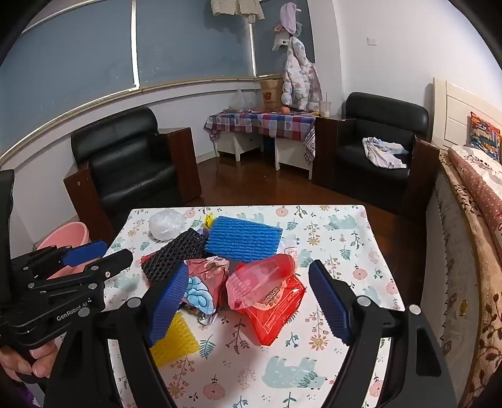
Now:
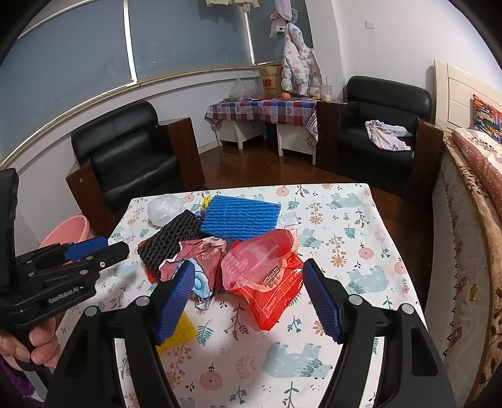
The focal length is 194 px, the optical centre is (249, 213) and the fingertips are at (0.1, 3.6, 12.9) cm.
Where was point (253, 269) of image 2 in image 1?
[255, 289]
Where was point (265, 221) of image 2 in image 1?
[267, 244]
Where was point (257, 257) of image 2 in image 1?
[258, 278]
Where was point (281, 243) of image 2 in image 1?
[282, 265]
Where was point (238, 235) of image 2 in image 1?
[241, 257]
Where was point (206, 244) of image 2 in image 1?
[210, 264]
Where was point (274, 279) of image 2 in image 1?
[274, 298]
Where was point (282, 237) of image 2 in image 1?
[283, 260]
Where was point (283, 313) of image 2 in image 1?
[281, 329]
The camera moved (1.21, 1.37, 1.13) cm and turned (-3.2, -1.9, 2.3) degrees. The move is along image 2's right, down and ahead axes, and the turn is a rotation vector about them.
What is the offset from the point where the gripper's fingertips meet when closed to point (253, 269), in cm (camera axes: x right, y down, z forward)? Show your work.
Match in image 1: (255, 289)
Lens distortion: too large to triangulate
Estimated depth ≈ 18.1 cm
Right of the camera ≈ 0.3 cm
Down from the camera ≈ 5.4 cm
From the fingertips = (right, down, depth) - fingertips = (0.3, 5.4, 18.1) - (0.1, 3.6, 12.9) = (0.2, 1.8, 5.2) cm
If I closed now, would that point be between the fingertips? no
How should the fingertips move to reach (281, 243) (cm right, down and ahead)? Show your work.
Match in image 1: (282, 265)
Lens distortion: too large to triangulate
Estimated depth ≈ 17.4 cm
Right of the camera = (x - centre x) * depth / focal length = (281 - 249) * 17.4 / 194 = 2.9 cm
Down from the camera = (y - centre y) * depth / focal length = (243 - 213) * 17.4 / 194 = 2.7 cm
From the fingertips = (right, down, depth) - fingertips = (2.9, 2.7, 17.4) - (0.1, 3.6, 12.9) = (2.8, -0.9, 4.5) cm
If I closed now, would that point be between the fingertips? no
